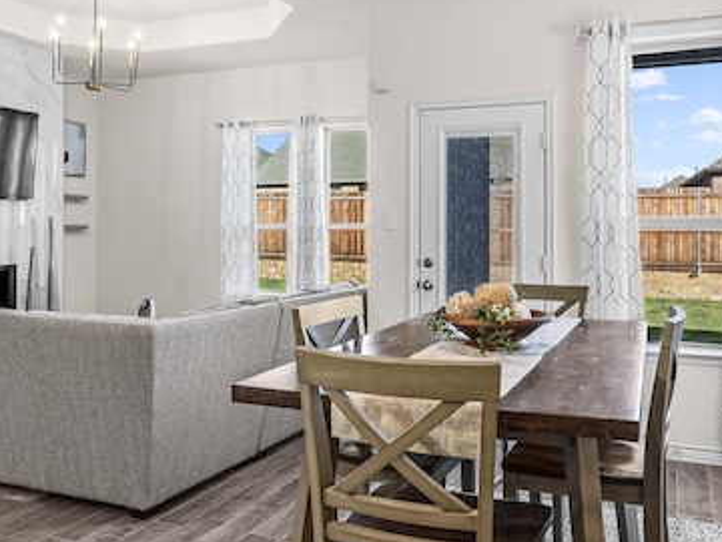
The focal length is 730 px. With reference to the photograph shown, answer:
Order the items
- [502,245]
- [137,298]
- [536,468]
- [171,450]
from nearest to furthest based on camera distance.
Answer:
[536,468], [171,450], [502,245], [137,298]

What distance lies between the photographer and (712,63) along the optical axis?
376 centimetres

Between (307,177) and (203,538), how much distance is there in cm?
402

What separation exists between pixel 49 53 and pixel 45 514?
4537 millimetres

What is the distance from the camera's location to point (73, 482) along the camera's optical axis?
321 centimetres

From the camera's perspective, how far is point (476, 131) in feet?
13.4

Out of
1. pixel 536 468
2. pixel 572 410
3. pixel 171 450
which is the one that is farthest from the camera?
pixel 171 450

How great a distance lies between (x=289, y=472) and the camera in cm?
365

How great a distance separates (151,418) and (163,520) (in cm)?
45

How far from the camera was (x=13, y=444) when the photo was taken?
3337 mm

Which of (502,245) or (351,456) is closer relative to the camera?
(351,456)

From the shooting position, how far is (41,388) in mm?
3181

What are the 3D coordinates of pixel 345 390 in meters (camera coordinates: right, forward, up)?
(-0.03, 1.42, -0.23)

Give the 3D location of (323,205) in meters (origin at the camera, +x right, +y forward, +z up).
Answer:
(-0.32, 6.49, 0.58)

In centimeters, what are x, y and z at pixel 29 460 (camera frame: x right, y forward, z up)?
(-143, 331, -82)

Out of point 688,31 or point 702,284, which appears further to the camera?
point 702,284

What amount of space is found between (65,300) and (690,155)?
5.86 meters

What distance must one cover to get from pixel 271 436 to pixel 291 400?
7.77ft

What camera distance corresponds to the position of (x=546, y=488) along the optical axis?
1.92m

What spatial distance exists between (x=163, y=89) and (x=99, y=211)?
143 cm

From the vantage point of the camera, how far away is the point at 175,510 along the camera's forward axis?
3.18 m

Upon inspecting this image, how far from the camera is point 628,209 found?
366cm

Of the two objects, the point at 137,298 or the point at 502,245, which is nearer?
the point at 502,245
